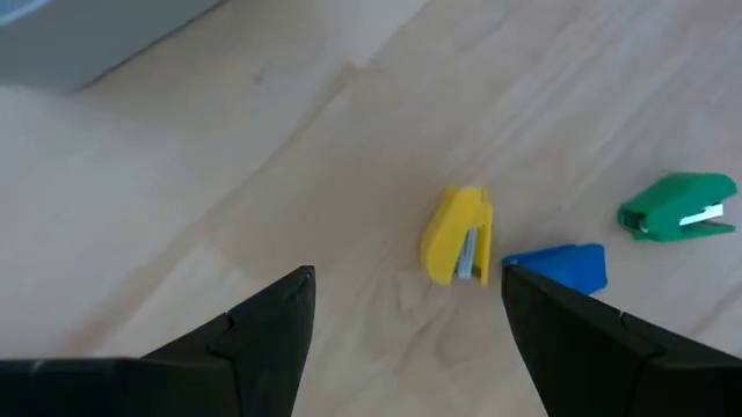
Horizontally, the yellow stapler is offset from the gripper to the right.
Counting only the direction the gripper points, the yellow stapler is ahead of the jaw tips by 3.2 centimeters.
